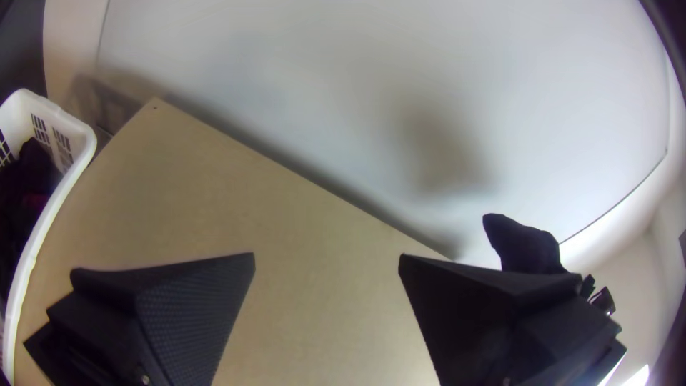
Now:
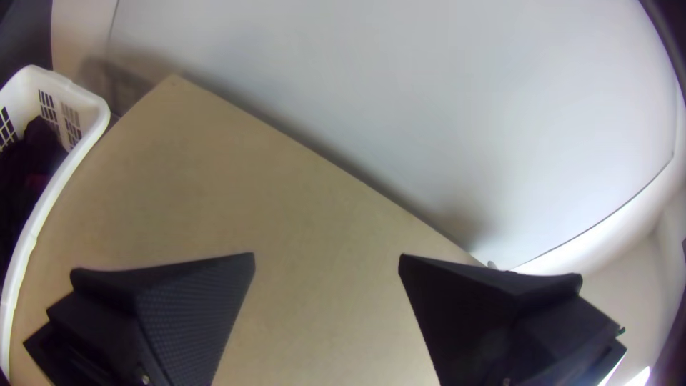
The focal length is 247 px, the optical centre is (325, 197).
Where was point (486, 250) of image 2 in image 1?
[475, 257]
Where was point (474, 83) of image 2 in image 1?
[452, 94]
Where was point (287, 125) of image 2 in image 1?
[268, 143]
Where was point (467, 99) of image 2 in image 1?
[445, 111]
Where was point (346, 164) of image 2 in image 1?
[328, 178]
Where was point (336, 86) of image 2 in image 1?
[313, 104]
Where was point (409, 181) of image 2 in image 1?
[391, 194]
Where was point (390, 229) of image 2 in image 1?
[369, 244]
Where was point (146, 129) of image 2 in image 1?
[131, 154]
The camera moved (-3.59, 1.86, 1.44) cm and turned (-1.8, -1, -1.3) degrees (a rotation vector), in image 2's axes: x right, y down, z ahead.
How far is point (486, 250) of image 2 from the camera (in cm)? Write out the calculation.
Match in image 1: (475, 257)
Lens distortion: too large to triangulate
Depth by eye ≈ 87.5 cm
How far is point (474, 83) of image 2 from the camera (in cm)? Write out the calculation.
Match in image 1: (452, 94)
Lens distortion: too large to triangulate
Depth by eye ≈ 40.5 cm
